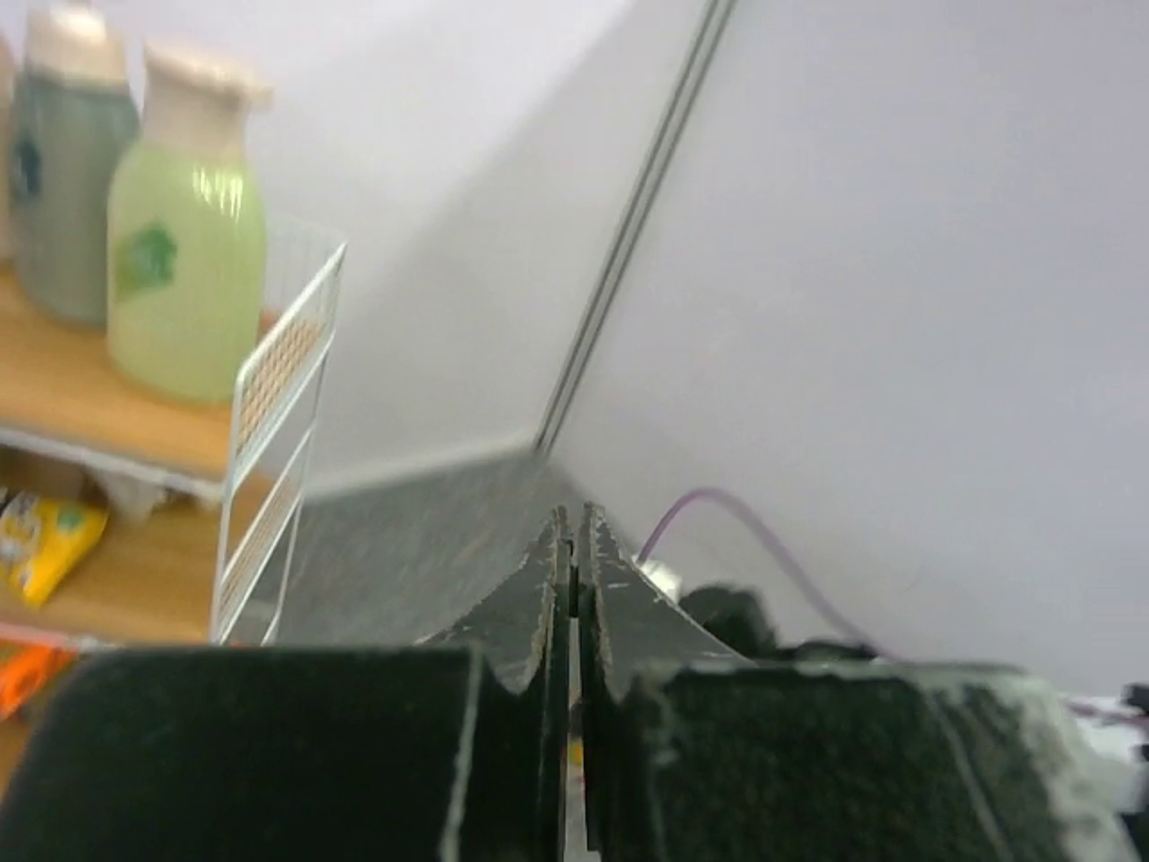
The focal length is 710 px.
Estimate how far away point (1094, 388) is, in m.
0.707
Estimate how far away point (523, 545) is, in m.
1.025
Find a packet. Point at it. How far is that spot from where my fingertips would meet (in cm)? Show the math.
Where the fingertips would meet: pixel (574, 525), depth ≈ 14.9 cm
Packet: pixel (49, 534), depth ≈ 46.0 cm
Forward = object depth - fingertip depth = 46.0 - 14.9 = 31.1 cm
Right of the fingertips ≈ -35.2 cm
Down from the fingertips ≈ 4.8 cm
Straight-line distance = √(forward² + right² + down²) = √(31.1² + (-35.2)² + 4.8²) = 47.2 cm
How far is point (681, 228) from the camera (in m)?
1.027
